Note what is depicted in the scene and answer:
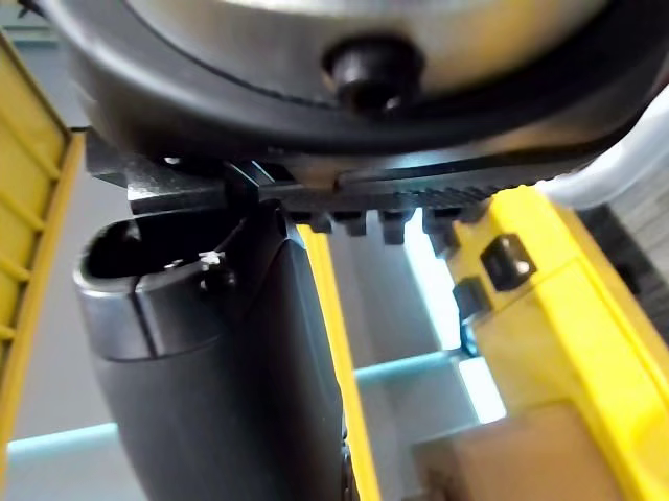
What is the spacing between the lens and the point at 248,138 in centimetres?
5.6

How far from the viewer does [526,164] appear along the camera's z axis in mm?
66

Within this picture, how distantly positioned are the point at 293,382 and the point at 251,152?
0.160 feet

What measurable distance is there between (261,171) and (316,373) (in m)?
0.050

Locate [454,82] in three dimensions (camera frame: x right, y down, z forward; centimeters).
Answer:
(1.9, -2.9, 5.4)

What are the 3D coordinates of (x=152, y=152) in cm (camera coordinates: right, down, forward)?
(-3.8, -2.0, 6.3)

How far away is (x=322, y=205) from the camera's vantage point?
87 millimetres

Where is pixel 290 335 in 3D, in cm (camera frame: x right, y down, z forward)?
(-1.1, 1.7, 6.8)

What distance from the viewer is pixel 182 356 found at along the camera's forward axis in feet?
0.172

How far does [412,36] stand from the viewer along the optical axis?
0.154 ft

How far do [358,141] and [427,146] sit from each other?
12mm

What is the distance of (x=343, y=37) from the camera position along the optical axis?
48mm

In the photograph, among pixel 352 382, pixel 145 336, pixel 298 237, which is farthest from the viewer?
pixel 352 382

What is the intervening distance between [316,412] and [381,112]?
2.73 inches

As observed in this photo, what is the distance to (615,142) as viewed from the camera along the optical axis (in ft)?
0.212

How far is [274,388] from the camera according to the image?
6.4 centimetres

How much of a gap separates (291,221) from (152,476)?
0.065 meters

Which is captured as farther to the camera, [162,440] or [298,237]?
[298,237]

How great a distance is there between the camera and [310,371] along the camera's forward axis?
3.01 inches

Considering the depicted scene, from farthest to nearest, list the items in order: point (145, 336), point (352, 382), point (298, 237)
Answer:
point (352, 382)
point (298, 237)
point (145, 336)

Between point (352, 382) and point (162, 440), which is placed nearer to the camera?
point (162, 440)
